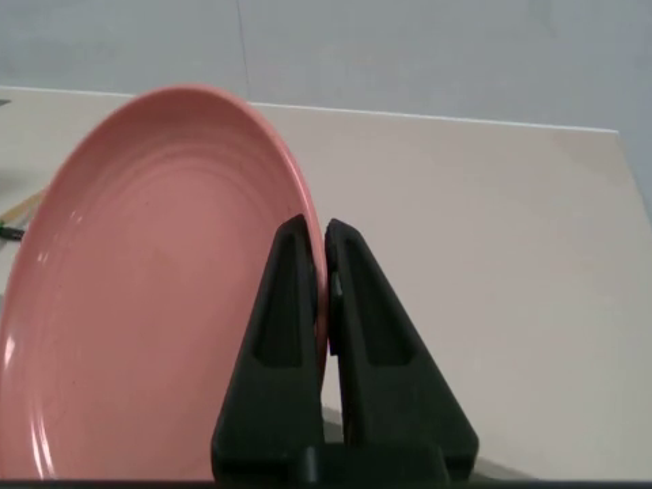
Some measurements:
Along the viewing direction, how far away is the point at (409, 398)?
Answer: 3.0 in
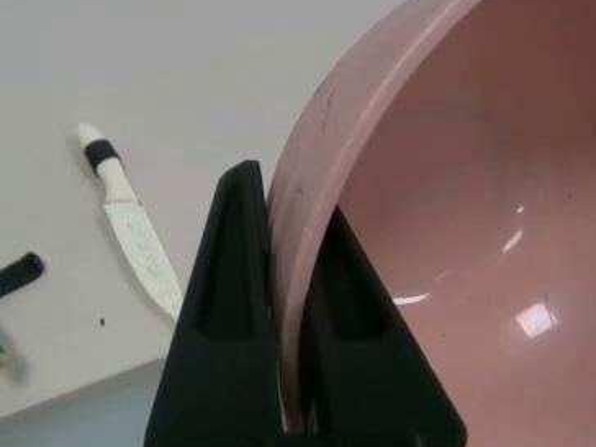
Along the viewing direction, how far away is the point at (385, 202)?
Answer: 5.9 in
